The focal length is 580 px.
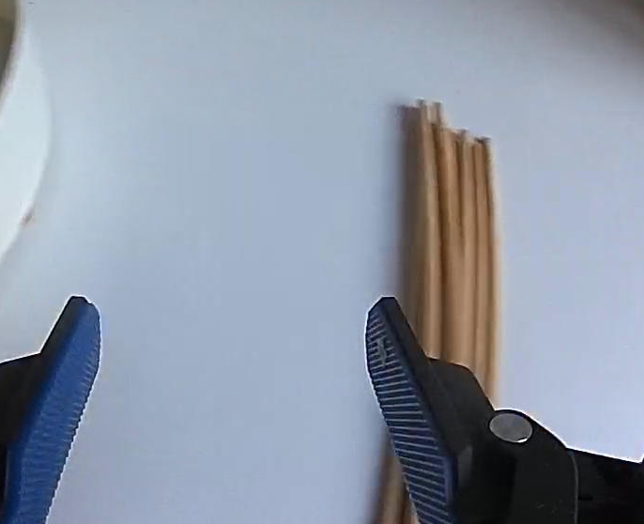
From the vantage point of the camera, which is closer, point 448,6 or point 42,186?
point 42,186

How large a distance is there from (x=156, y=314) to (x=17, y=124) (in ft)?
0.36

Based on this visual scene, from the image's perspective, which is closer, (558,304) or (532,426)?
(532,426)

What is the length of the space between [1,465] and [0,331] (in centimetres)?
22.2

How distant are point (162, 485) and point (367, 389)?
0.10m

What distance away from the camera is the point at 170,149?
295 mm

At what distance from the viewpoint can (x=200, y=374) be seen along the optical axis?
9.88 inches

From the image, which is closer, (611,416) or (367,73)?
(611,416)

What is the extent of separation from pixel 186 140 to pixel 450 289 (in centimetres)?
15.7

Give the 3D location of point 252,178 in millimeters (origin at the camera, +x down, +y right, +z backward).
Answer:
(-42, -35, -287)

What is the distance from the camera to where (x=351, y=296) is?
0.26 metres

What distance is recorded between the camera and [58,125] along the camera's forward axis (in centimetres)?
30.4

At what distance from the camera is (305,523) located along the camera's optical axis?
8.91 inches

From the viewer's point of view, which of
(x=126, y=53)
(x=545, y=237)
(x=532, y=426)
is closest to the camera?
(x=532, y=426)

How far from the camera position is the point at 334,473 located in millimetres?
234

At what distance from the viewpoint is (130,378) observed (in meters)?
0.25

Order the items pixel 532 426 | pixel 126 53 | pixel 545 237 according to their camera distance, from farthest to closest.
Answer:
pixel 126 53 > pixel 545 237 > pixel 532 426

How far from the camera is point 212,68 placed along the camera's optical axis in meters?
0.32

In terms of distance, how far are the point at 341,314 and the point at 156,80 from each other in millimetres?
174

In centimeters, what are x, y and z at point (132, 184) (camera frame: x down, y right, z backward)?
(-3.9, -9.8, -28.7)

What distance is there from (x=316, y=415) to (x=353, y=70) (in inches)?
7.37

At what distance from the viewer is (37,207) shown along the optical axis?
0.931 ft

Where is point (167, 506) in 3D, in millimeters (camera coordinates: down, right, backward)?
(108, -62, -228)
